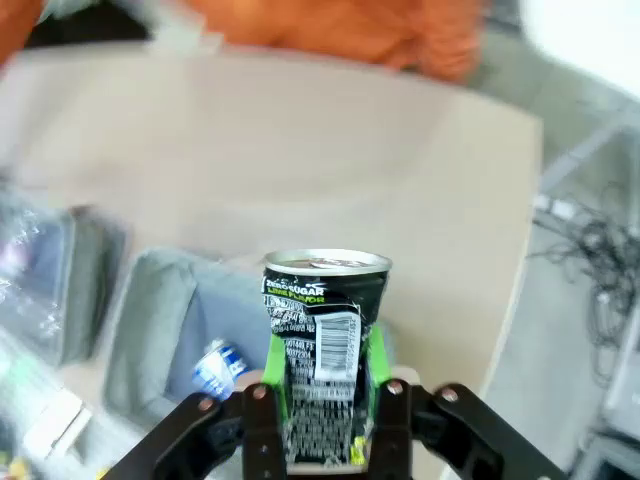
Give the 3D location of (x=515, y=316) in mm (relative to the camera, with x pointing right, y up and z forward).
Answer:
(707, -249, 1157)

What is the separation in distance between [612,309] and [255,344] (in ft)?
4.705

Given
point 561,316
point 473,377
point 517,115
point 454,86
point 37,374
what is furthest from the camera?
point 561,316

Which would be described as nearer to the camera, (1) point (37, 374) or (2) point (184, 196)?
(2) point (184, 196)

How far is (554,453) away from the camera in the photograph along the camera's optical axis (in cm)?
102.0

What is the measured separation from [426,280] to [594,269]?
1223mm

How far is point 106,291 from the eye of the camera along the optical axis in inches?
17.57

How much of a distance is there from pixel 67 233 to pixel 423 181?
1.421ft

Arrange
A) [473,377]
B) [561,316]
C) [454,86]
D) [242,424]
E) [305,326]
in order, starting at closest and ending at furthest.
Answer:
[242,424] < [305,326] < [473,377] < [454,86] < [561,316]

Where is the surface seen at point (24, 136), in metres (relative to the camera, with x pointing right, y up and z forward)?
(-0.636, 0.239, 0.554)

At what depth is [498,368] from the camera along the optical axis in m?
1.133

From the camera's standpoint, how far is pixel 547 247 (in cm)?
118.1

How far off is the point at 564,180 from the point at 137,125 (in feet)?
4.835

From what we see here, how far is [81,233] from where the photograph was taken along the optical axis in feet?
1.200

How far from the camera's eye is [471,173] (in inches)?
15.75

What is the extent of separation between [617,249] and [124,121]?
5.524 ft

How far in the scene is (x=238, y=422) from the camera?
0.097 meters

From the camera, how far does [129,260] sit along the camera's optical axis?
45.4 centimetres

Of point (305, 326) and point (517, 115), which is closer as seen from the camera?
point (305, 326)

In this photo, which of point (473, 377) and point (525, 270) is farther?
point (525, 270)

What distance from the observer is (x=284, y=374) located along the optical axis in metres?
0.117

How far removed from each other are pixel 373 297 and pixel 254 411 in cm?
5.4

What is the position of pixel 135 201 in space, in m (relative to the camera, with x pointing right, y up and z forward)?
(-0.266, 0.067, 0.468)
